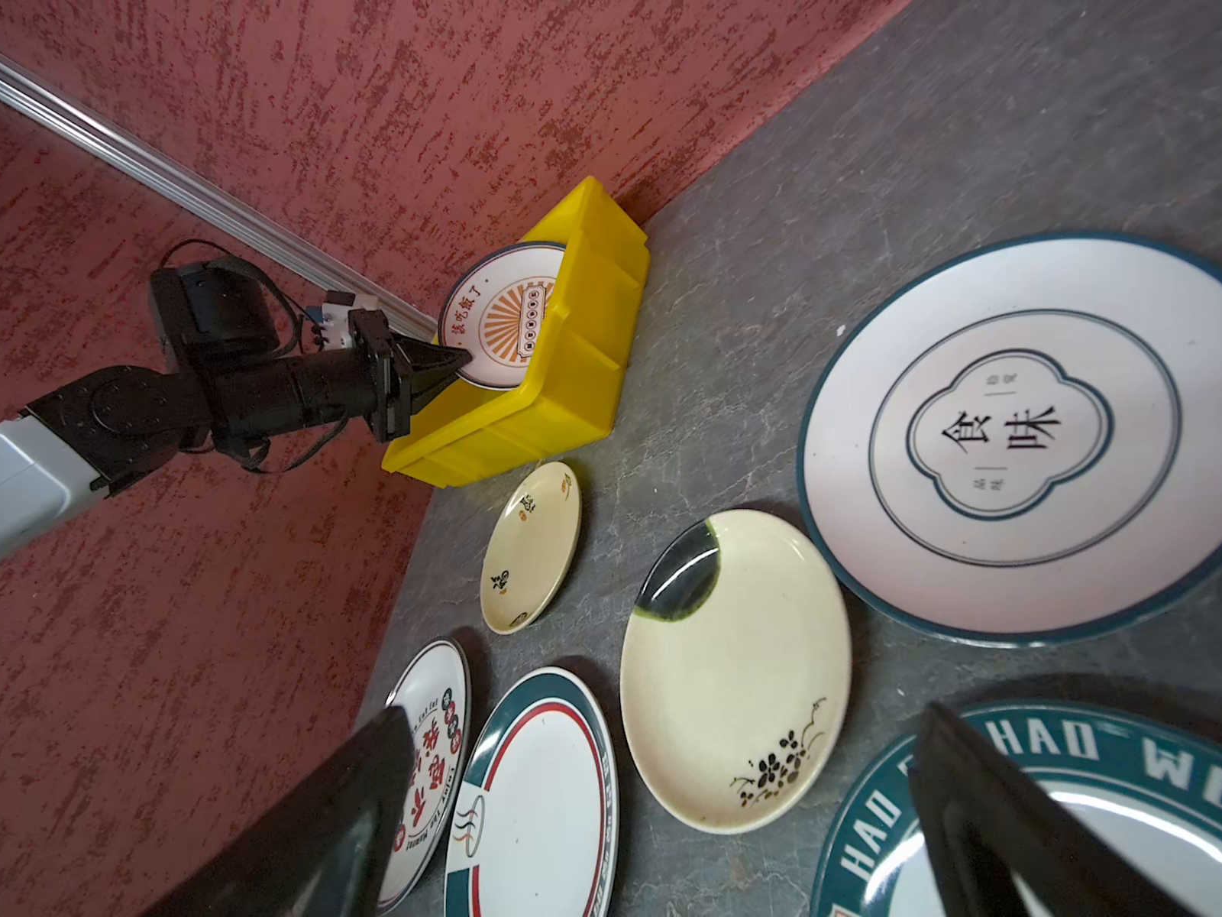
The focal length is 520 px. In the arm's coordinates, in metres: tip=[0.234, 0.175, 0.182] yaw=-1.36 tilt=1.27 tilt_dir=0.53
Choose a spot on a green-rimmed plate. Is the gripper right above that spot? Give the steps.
Green-rimmed plate: pixel (1216, 826)
Spot straight below the gripper: (979, 805)
Error right in the image ≈ 0.061 m
Error up in the image ≈ -0.010 m
Image right, in the arm's axes = (cos(yaw), sin(yaw)) = (cos(-1.36), sin(-1.36)) = (0.209, -0.978)
Image up, in the arm's axes = (-sin(yaw), cos(yaw)) = (0.978, 0.209)
Move = error right * image right + error up * image up = 0.061 * (0.209, -0.978) + (-0.010) * (0.978, 0.209) = (0.003, -0.062) m
New position = tip + move = (0.234, 0.175) + (0.003, -0.062) = (0.237, 0.113) m
Distance to move = sqrt(0.003^2 + (-0.062)^2) = 0.062 m
Lined up (within 0.02 m)? 0.062 >= 0.02, so no
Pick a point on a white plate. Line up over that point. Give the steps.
White plate: pixel (737, 644)
Spot straight below the gripper: (979, 805)
Error right in the image ≈ -0.099 m
Error up in the image ≈ 0.078 m
Image right, in the arm's axes = (cos(yaw), sin(yaw)) = (cos(-1.36), sin(-1.36)) = (0.209, -0.978)
Image up, in the arm's axes = (-sin(yaw), cos(yaw)) = (0.978, 0.209)
Move = error right * image right + error up * image up = -0.099 * (0.209, -0.978) + 0.078 * (0.978, 0.209) = (0.056, 0.113) m
New position = tip + move = (0.234, 0.175) + (0.056, 0.113) = (0.290, 0.288) m
Distance to move = sqrt(0.056^2 + 0.113^2) = 0.126 m
Lined up already (within 0.02 m)? 0.126 >= 0.02, so no
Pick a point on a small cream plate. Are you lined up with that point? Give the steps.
Small cream plate: pixel (534, 539)
Spot straight below the gripper: (979, 805)
Error right in the image ≈ -0.320 m
Error up in the image ≈ 0.224 m
Image right, in the arm's axes = (cos(yaw), sin(yaw)) = (cos(-1.36), sin(-1.36)) = (0.209, -0.978)
Image up, in the arm's axes = (-sin(yaw), cos(yaw)) = (0.978, 0.209)
Move = error right * image right + error up * image up = -0.320 * (0.209, -0.978) + 0.224 * (0.978, 0.209) = (0.152, 0.360) m
New position = tip + move = (0.234, 0.175) + (0.152, 0.360) = (0.386, 0.535) m
Distance to move = sqrt(0.152^2 + 0.360^2) = 0.391 m
Lined up (within 0.02 m)? 0.391 >= 0.02, so no
